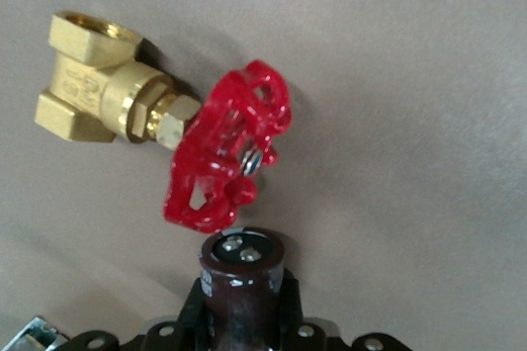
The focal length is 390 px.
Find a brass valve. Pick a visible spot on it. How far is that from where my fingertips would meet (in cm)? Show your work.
Where the fingertips would meet: pixel (245, 315), depth ≈ 16.4 cm
Brass valve: pixel (95, 77), depth ≈ 11.1 cm
Forward = object depth − fingertip depth = 11.1 − 16.4 = -5.3 cm
Right of the fingertips ≈ -3.9 cm
Down from the fingertips ≈ -8.8 cm
Total distance = √(forward² + right² + down²) = √((-5.3)² + (-3.9)² + (-8.8)²) = 11.0 cm
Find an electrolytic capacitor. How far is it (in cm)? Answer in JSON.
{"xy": [242, 269], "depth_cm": 12.9}
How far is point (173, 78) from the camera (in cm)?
13.2
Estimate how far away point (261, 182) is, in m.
0.143
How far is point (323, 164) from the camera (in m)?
0.139
